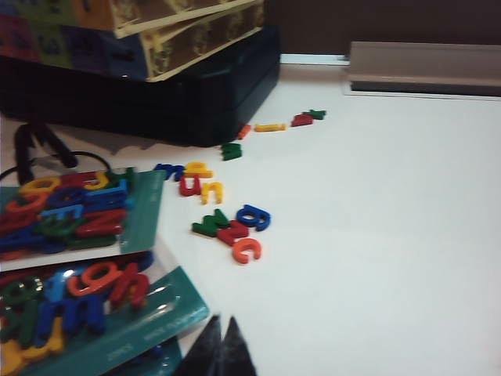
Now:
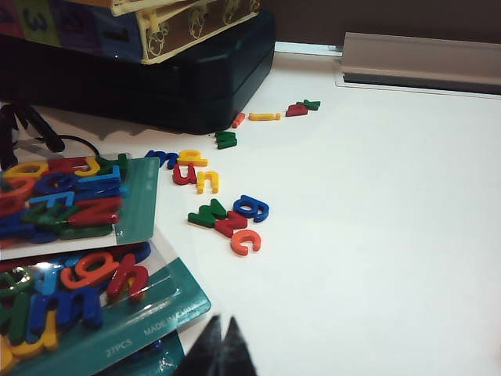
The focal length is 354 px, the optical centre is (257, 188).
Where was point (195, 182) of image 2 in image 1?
[200, 193]
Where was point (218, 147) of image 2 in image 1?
[224, 159]
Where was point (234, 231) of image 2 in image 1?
[236, 240]
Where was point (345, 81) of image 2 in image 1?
[353, 89]
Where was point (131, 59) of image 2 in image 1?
[136, 77]
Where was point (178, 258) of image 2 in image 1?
[179, 267]
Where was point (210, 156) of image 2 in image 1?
[215, 167]
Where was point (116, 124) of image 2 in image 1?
[128, 140]
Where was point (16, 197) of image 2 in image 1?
[29, 210]
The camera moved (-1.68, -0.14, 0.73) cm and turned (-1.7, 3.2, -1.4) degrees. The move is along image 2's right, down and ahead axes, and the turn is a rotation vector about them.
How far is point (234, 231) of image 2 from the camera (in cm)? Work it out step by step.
Same point in image 1: (236, 240)
Lens distortion: small
With the camera's turn undone = (236, 240) rotated by (1.7, -3.2, 1.4) degrees = (215, 229)
Shift in x = 215 − 234 = -19 px
Pixels from centre = 215 − 257 = -42 px
Depth = (focal length × move right − pixels from centre × move ahead) ÷ shift = (354 × (-1.68) − (-42) × 0.73) ÷ (-19) = (-594.72 − (-30.66)) ÷ (-19) = -564.06 ÷ (-19) = 29.7 cm
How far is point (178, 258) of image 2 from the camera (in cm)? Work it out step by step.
Same point in image 1: (179, 267)
Lens distortion: small
With the camera's turn undone = (179, 267) rotated by (1.7, -3.2, 1.4) degrees = (157, 255)
Shift in x = 157 − 178 = -21 px
Pixels from centre = 157 − 257 = -100 px
Depth = (focal length × move right − pixels from centre × move ahead) ÷ shift = (354 × (-1.68) − (-100) × 0.73) ÷ (-21) = (-594.72 − (-73)) ÷ (-21) = -521.72 ÷ (-21) = 24.8 cm
